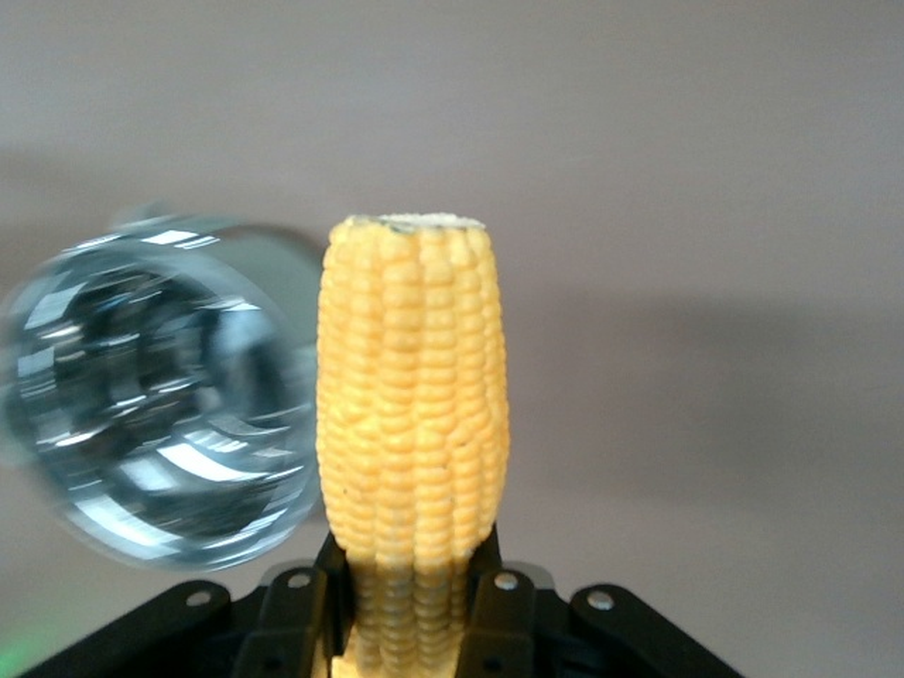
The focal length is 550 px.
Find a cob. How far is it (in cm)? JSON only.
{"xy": [413, 403], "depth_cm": 11.3}
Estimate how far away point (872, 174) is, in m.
0.363
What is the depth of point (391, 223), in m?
0.110
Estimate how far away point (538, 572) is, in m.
0.495
